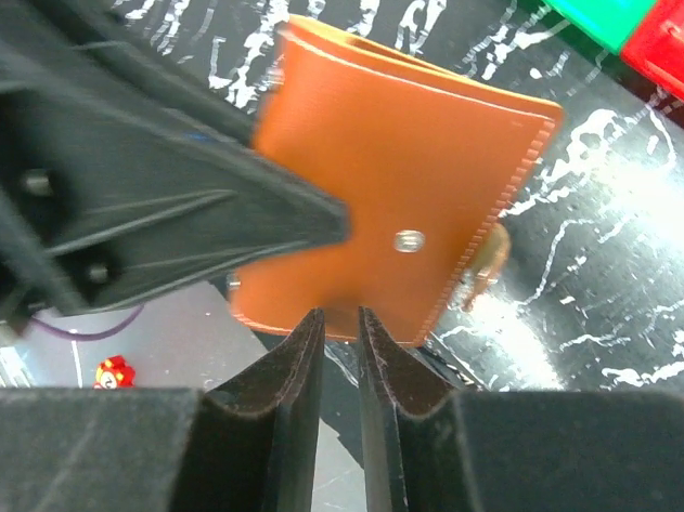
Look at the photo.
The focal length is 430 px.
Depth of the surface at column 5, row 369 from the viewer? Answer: 68.5cm
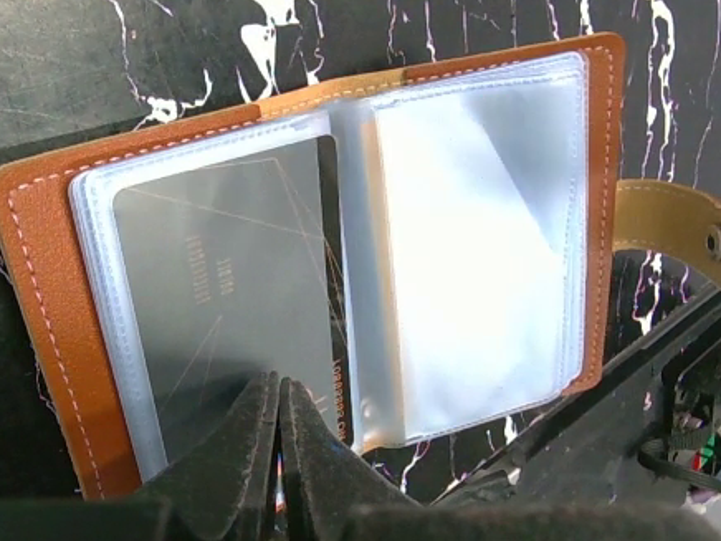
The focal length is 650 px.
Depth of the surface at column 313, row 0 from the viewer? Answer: 14.9cm
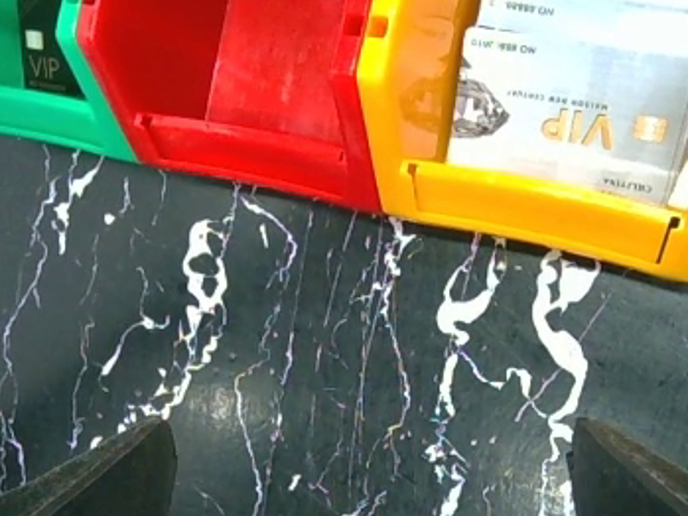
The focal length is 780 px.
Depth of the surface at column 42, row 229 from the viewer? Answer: 41.8cm
